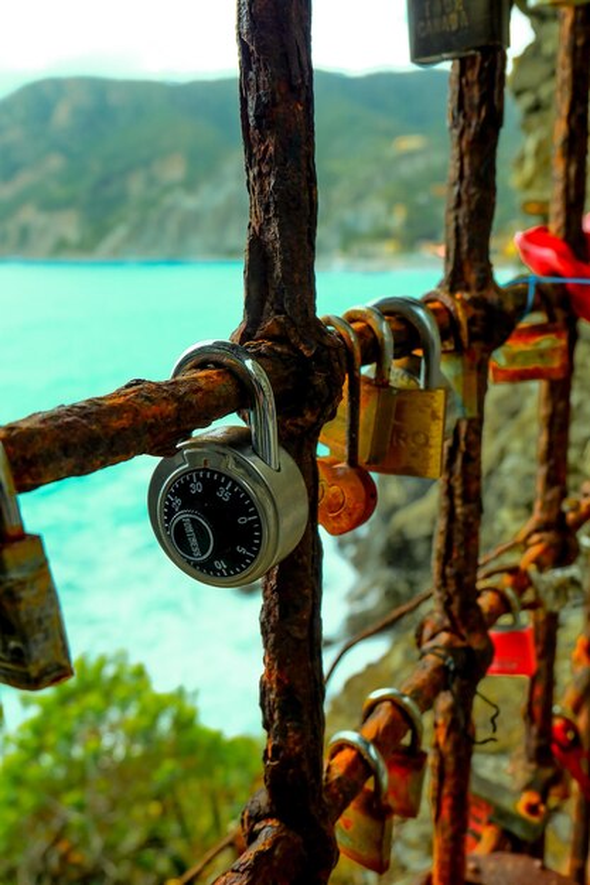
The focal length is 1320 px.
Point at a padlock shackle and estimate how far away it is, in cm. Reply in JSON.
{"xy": [351, 382], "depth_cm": 48.8}
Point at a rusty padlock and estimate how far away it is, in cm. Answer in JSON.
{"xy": [345, 474], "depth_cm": 49.5}
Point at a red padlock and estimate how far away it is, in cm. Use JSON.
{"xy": [403, 754], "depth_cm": 60.7}
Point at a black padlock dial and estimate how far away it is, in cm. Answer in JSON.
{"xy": [212, 522], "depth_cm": 42.3}
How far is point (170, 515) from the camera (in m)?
0.431
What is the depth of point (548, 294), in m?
0.680
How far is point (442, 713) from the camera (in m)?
0.662
